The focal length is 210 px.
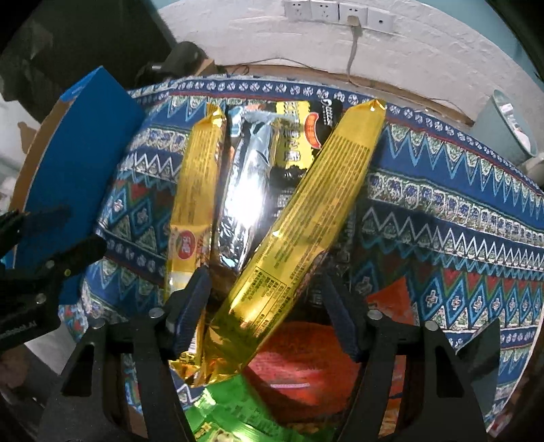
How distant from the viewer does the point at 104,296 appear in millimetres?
169

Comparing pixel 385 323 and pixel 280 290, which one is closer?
pixel 385 323

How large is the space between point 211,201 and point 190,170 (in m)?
0.029

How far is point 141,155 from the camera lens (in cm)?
19.7

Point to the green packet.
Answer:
[237,411]

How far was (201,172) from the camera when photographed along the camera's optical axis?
147mm

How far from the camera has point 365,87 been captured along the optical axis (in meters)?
0.601

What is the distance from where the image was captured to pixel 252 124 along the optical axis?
0.502 feet

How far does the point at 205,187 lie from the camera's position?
146 mm

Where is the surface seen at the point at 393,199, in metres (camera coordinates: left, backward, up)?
(-0.111, -0.155, 0.017)

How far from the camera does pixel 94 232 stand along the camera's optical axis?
0.210 m

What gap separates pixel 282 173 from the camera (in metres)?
0.152

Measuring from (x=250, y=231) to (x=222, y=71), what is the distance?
36.59 inches

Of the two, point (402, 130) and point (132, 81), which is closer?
point (402, 130)

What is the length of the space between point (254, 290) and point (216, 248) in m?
0.051

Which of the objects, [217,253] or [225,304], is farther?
[217,253]

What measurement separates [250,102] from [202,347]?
0.224m

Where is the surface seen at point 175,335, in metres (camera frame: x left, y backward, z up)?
(0.033, -0.065, -0.043)

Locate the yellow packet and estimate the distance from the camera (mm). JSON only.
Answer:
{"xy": [306, 217], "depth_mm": 111}
